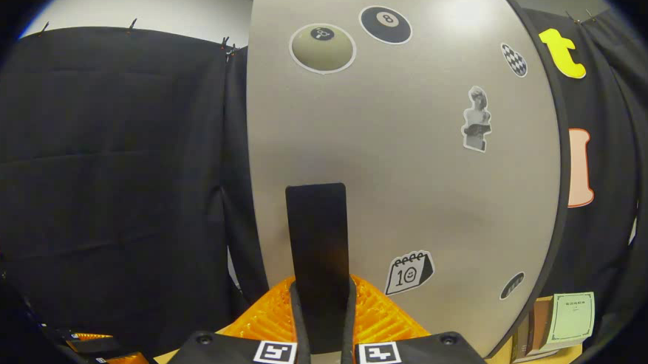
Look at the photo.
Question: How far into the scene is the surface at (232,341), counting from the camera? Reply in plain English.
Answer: I'd estimate 64 mm.

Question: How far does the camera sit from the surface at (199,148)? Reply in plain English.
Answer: I'd estimate 1024 mm.

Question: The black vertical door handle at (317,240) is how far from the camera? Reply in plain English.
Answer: About 120 mm from the camera.

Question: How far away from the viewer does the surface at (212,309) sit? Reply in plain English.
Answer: That's 945 mm.

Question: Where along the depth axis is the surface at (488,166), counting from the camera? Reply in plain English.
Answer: Roughly 185 mm from the viewpoint.

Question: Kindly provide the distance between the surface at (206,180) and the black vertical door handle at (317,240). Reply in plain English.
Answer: About 1079 mm.

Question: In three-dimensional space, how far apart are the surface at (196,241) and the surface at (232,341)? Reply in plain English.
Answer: Roughly 1089 mm in a straight line.

